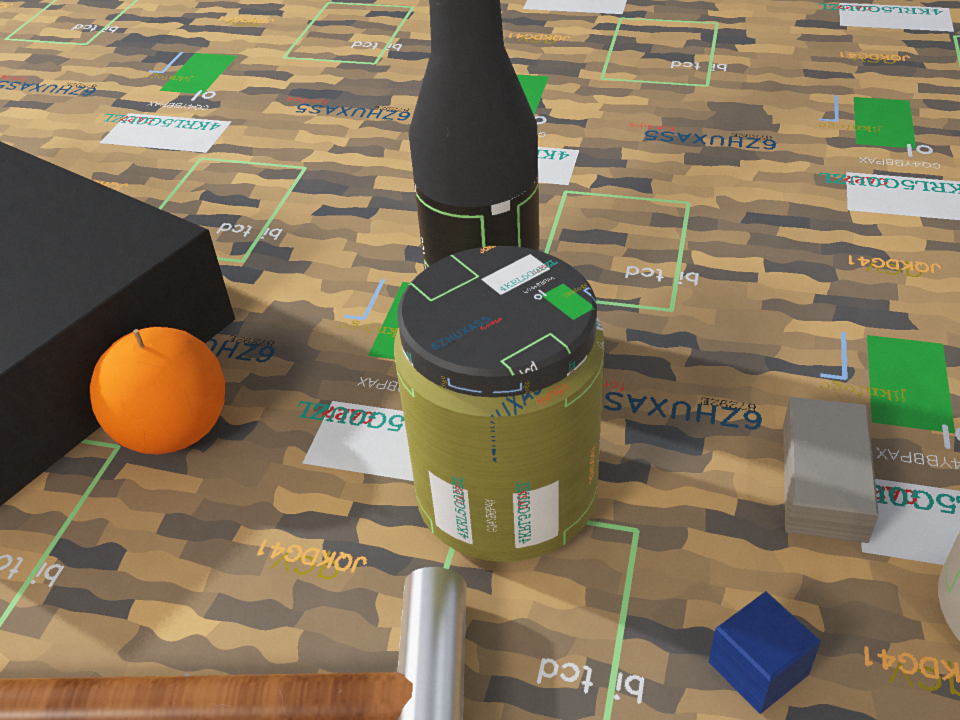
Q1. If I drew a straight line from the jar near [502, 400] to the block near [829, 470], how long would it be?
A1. Just about 17.0 cm.

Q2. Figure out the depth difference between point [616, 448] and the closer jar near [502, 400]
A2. Just about 11.7 cm.

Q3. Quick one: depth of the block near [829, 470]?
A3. That's 44.6 cm.

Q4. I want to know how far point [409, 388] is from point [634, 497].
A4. Around 13.9 cm, point to point.

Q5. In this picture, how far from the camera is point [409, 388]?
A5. Depth: 39.0 cm.

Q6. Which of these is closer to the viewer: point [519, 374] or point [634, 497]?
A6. Point [519, 374], it seems.

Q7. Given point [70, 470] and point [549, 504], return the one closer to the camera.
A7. Point [549, 504] is the nearer one.

